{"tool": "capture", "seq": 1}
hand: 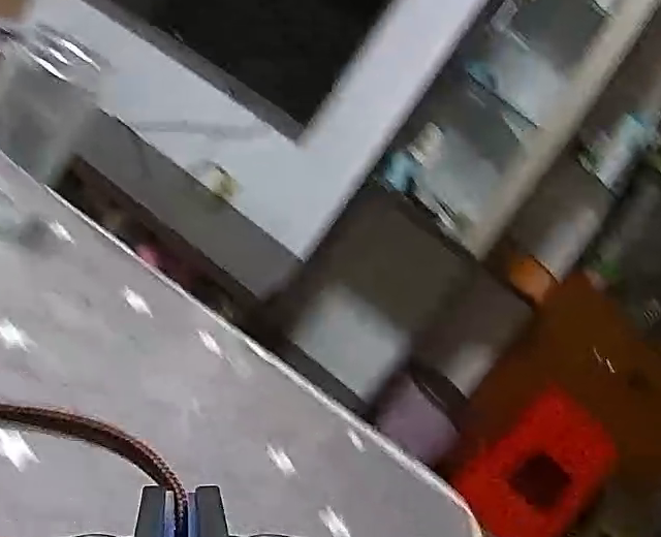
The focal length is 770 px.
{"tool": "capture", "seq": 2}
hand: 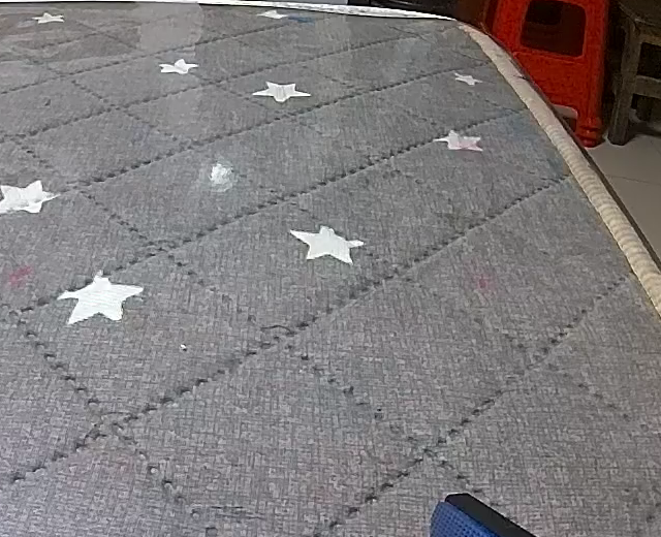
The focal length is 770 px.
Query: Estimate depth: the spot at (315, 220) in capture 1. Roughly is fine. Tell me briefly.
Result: Roughly 2.5 m from the viewpoint.
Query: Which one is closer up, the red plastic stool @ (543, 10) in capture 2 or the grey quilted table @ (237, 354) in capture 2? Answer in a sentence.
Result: Pretty sure it's the grey quilted table.
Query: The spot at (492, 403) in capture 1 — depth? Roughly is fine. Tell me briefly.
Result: 2.4 m from the camera.
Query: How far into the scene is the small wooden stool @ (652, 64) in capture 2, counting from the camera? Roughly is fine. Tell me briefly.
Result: Close to 2.1 m.
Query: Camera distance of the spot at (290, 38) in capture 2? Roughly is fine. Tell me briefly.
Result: Looks like 0.4 m.
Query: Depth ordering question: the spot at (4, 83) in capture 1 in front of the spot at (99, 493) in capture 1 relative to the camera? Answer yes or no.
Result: no
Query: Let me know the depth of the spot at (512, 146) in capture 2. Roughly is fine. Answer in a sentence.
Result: Its depth is about 0.3 m.
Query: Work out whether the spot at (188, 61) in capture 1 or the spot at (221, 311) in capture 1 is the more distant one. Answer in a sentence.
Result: It would be the spot at (188, 61) in capture 1.
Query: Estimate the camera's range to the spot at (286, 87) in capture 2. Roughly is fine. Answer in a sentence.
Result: It's 0.4 m away.
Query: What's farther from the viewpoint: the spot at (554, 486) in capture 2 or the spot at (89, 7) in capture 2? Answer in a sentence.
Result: The spot at (89, 7) in capture 2 is further.
